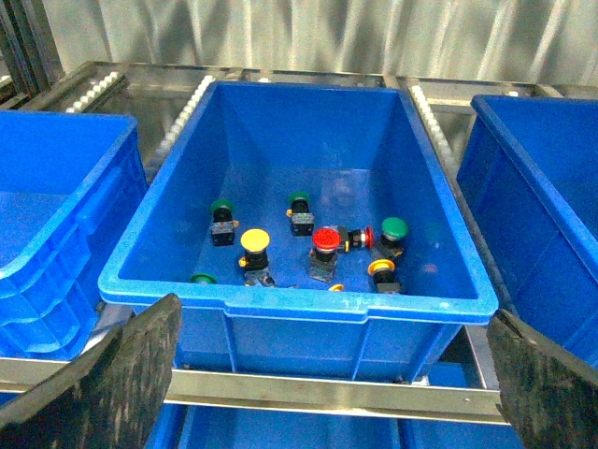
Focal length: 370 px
Input: How much left-right adjustment before the fingers are lined up with the yellow cap located at [254, 238] (m)?
Output: 0.070 m left
Input: In 3D, how far are the fingertips from the red cap located at [327, 238] (m)?
Output: 0.420 m
Input: gripper pushed 0.2 m where it points... still short of the yellow cap located at [254, 238]? Write 1 for yes and 0 for no.
Output: 1
